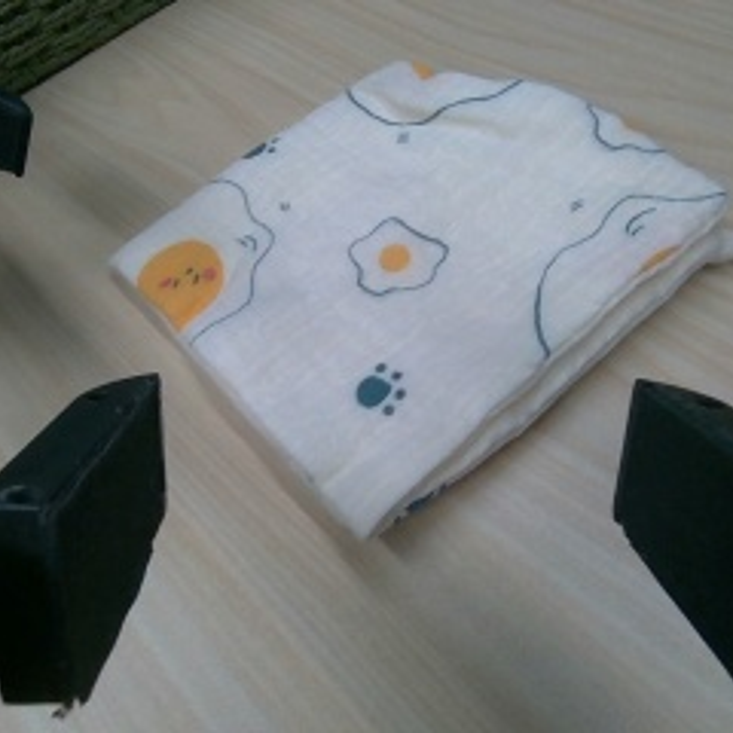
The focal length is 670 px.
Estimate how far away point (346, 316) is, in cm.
20.5
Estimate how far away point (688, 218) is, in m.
0.19
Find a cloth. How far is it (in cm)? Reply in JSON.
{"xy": [413, 264], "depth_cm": 21.0}
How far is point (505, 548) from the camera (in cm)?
17.1
